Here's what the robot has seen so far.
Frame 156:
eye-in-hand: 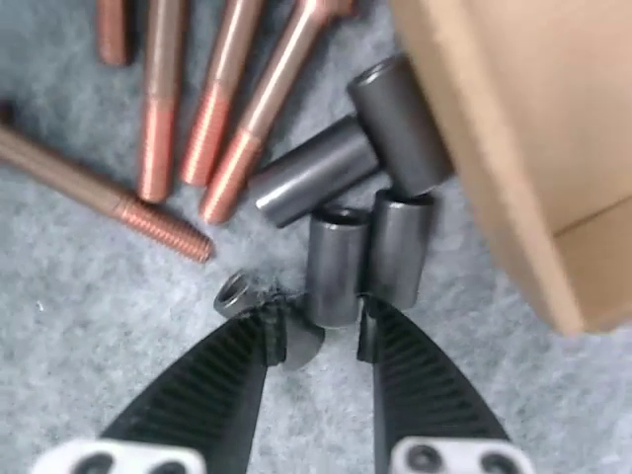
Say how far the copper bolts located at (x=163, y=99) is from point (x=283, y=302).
It comes to 2.6 in.
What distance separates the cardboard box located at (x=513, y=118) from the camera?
It's 5.1 in away.
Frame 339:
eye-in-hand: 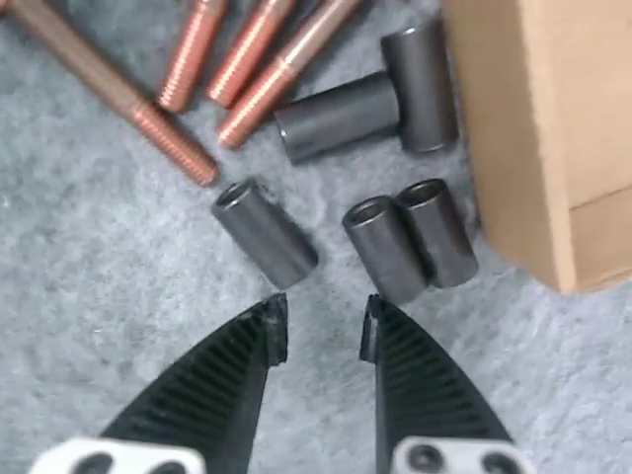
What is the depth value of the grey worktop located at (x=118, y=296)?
It's about 5.5 in away.
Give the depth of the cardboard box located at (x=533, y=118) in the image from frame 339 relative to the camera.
Estimated at 4.1 in.
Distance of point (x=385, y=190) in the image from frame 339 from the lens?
About 5.9 in.
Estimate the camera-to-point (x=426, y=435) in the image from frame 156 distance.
It's 3.2 in away.
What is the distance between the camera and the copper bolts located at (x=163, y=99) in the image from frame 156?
Somewhere near 4.6 in.
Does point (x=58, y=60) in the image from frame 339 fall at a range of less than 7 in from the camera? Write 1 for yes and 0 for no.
1
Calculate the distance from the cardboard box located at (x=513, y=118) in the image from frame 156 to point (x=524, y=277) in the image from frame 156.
~1.9 in
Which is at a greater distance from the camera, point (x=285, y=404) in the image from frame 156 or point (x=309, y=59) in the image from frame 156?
I think point (x=285, y=404) in the image from frame 156.
